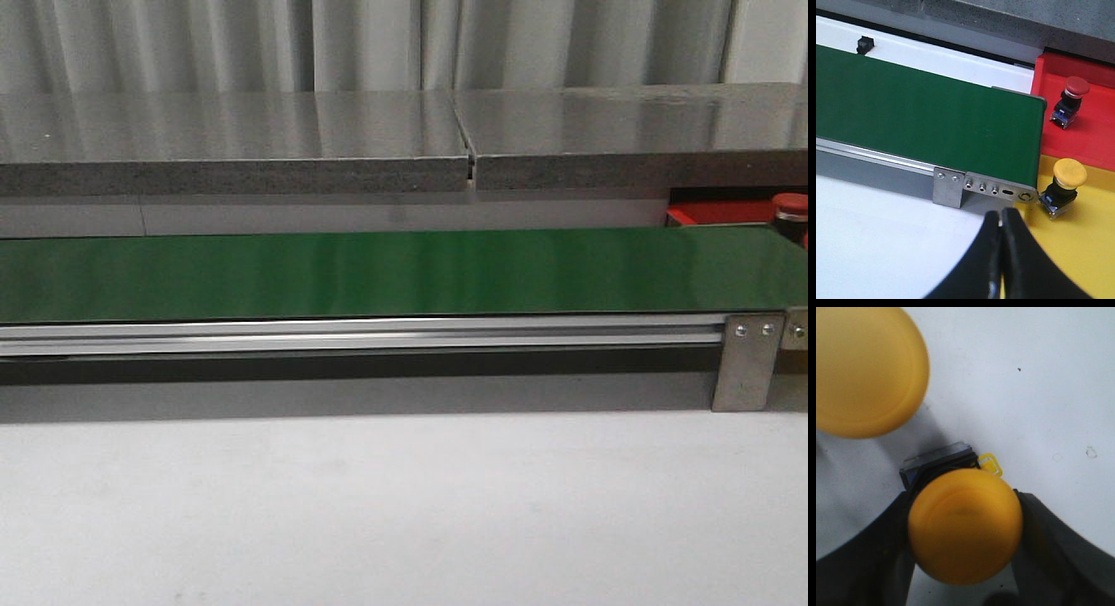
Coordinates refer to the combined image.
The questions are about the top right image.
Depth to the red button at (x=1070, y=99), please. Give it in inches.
~18.4 inches.
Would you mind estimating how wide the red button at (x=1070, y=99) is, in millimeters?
~34 millimeters.
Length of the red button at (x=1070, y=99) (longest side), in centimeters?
~8.0 centimeters.
